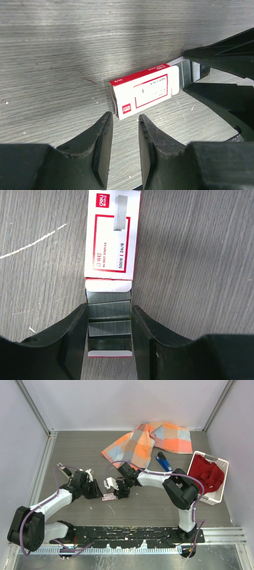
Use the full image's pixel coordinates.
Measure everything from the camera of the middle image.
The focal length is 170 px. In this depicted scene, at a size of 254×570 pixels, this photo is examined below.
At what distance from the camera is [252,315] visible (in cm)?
16.4

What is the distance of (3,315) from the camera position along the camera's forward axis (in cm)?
14.3

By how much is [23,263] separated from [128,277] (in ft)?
0.294

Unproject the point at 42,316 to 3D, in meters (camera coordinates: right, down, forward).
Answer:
(-0.076, 0.029, 0.147)

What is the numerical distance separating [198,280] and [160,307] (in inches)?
1.60

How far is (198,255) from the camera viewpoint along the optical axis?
0.152 m

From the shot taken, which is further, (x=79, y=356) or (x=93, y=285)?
(x=93, y=285)

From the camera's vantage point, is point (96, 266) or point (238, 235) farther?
point (238, 235)

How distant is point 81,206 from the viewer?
137mm

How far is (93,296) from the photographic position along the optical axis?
0.454ft

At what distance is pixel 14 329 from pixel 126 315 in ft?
0.337

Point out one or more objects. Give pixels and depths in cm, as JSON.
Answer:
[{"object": "inner tray", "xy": [109, 353], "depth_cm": 14.5}, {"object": "staple box", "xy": [112, 234], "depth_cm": 13.1}]

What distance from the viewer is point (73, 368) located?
3.26 inches

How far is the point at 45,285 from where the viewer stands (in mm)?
143

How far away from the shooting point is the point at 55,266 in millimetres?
142

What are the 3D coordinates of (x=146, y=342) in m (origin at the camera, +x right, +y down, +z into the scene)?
(0.008, 0.025, 0.074)
